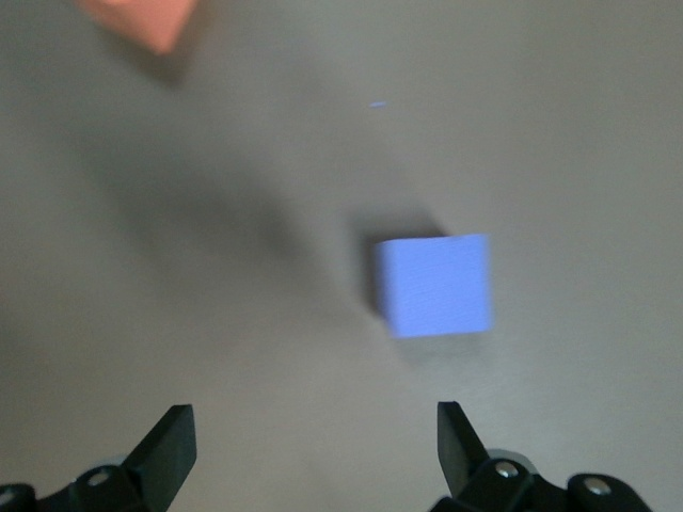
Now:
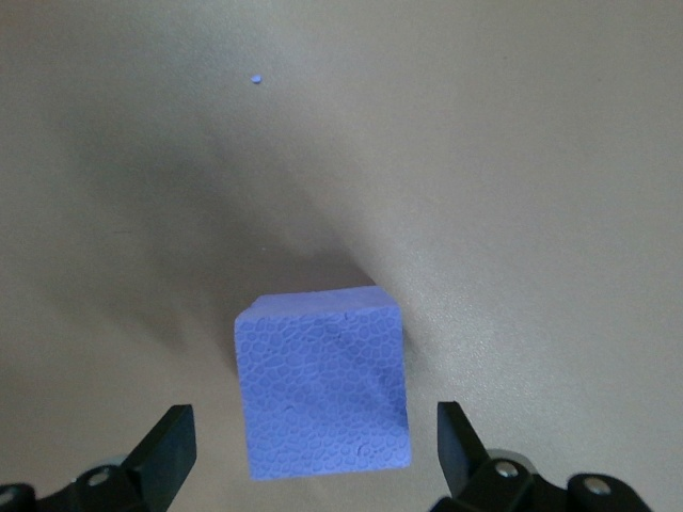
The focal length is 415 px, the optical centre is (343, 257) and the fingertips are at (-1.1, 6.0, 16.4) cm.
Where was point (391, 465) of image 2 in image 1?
[477, 329]
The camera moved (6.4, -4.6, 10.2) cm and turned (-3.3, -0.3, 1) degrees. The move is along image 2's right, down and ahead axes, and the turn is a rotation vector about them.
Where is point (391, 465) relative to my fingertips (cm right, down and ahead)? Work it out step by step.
Same point in image 1: (477, 329)
Lens distortion: small
Corrected for the turn = (477, 329) rotated by (3.3, 0.3, -1) degrees = (479, 302)
Shift in y = 302 - 465 = -163 px
Pixels from centre = 302 - 257 = 45 px
Depth = (focal length · move down - pixels from centre · move ahead) / shift = (415 · (-4.6) - 45 · 10.2) / (-163) = (-1909 - 459) / (-163) = -2368 / (-163) = 14.5 cm
Right of the camera = (x - centre x) · depth / focal length = (391 - 343) · 14.5 / 415 = 1.7 cm
Down from the camera = (y - centre y) · depth / focal length = (465 - 257) · 14.5 / 415 = 7.3 cm
From the fingertips = (right, down, depth) - fingertips = (1.7, 7.3, 14.5) - (-1.1, 6.0, 16.4) = (2.8, 1.3, -1.9) cm
Between the fingers? maybe
